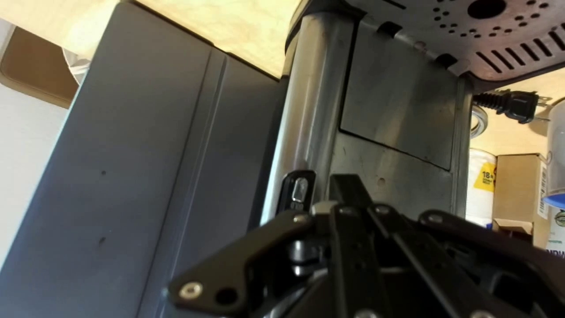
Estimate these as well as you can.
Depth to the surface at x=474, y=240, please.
Somewhere near 10.7 cm.
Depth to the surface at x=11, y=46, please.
Somewhere near 91.8 cm.
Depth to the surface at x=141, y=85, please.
Somewhere near 27.4 cm.
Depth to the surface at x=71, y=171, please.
Somewhere near 23.7 cm.
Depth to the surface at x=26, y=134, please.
Somewhere near 102.6 cm.
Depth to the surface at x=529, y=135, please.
Somewhere near 37.4 cm.
